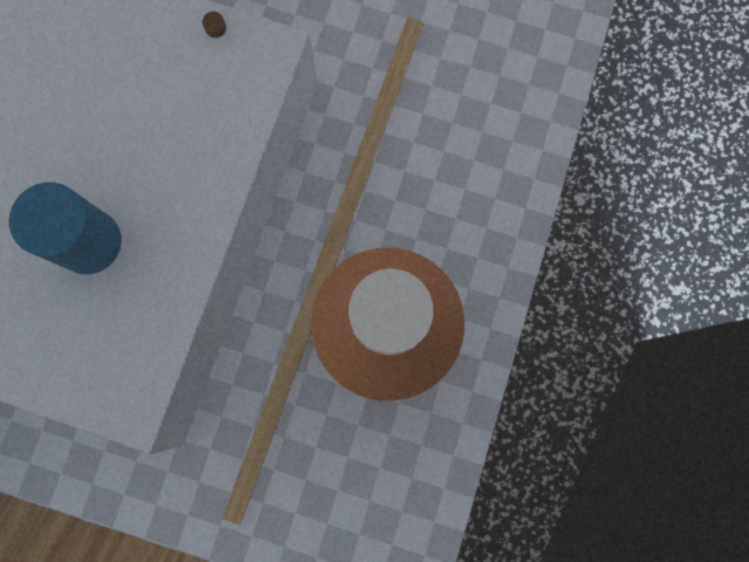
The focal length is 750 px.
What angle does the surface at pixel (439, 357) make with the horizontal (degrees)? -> 57 deg
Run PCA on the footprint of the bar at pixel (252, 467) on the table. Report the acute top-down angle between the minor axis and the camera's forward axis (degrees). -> 71 deg
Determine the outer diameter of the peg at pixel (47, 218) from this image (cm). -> 3.1 cm
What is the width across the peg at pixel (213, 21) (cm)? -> 1.1 cm
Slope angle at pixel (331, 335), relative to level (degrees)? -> 57 deg
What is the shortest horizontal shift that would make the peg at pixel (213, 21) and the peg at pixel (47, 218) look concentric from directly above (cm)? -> 12.2 cm
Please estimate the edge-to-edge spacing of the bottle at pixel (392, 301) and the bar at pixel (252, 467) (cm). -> 0.7 cm
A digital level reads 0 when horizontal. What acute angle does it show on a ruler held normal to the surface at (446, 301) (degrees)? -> 33 deg
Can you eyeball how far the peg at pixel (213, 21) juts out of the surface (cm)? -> 0.7 cm
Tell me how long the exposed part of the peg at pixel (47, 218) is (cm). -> 4.6 cm
